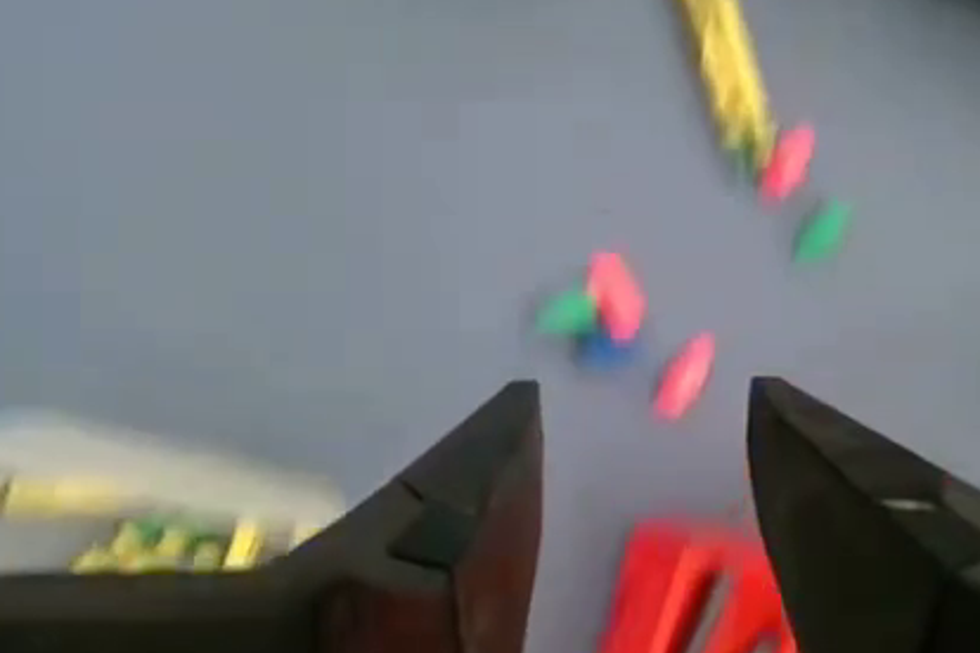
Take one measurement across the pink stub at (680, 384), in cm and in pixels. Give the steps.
Physical size: about 3.5 cm
Opposite edges: (662, 417), (709, 335)
Apparent size = sqrt((709 - 662)^2 + (417 - 335)^2) = 95 px
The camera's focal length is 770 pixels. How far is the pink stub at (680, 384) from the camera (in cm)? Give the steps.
Distance = focal length * physical size / apparent size = 770 * 3.5 / 95 = 28.4 cm
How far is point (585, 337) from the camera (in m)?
0.268
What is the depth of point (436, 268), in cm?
25.3
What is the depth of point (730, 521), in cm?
30.1
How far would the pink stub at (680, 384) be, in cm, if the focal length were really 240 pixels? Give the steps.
Distance = focal length * physical size / apparent size = 240 * 3.5 / 95 = 8.8 cm
